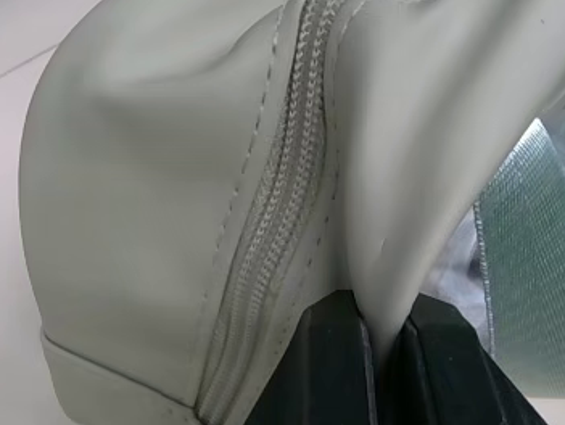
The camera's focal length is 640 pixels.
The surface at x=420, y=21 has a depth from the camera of 0.097 metres.
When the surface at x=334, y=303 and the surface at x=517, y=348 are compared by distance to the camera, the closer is the surface at x=334, y=303.
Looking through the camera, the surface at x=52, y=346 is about 0.139 metres away.
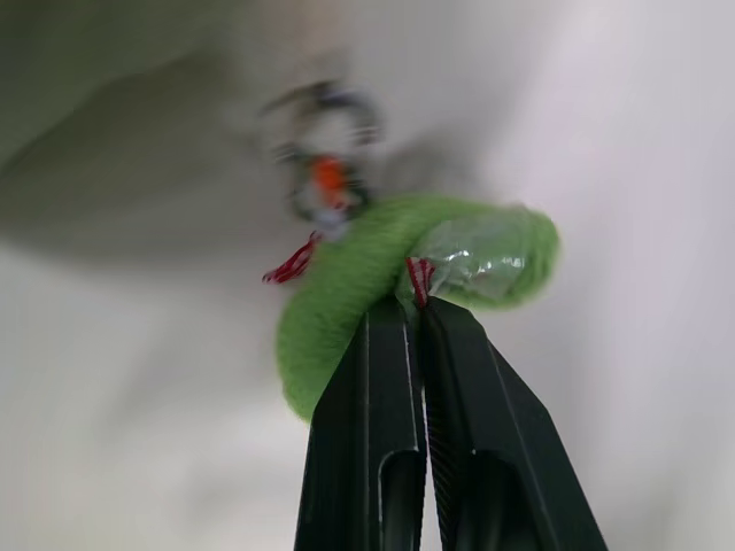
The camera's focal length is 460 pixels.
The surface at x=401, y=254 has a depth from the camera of 0.093 metres.
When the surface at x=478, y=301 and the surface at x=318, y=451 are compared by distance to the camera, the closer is the surface at x=318, y=451.
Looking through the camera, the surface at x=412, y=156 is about 0.109 metres away.
